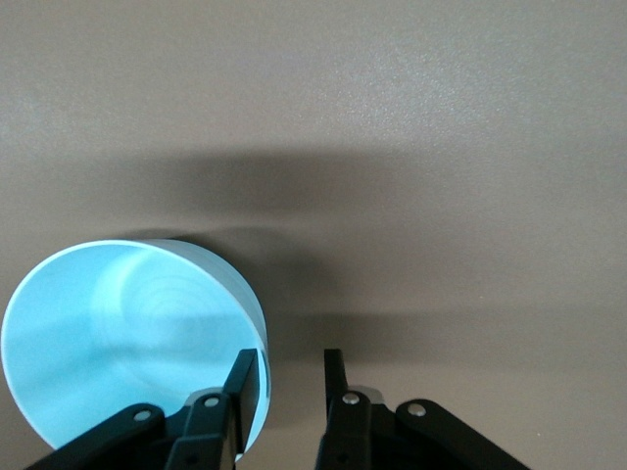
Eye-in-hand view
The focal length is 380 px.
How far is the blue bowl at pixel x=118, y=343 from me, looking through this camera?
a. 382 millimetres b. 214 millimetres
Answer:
b
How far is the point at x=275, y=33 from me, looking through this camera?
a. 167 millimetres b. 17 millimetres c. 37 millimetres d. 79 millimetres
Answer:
a
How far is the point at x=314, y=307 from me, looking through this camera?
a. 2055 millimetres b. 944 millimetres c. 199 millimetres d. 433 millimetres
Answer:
c
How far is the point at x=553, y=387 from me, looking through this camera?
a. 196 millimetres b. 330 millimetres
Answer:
a
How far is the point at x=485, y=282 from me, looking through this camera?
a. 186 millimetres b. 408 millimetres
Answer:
a
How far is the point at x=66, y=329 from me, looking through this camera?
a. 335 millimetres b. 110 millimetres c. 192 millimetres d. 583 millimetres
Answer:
c
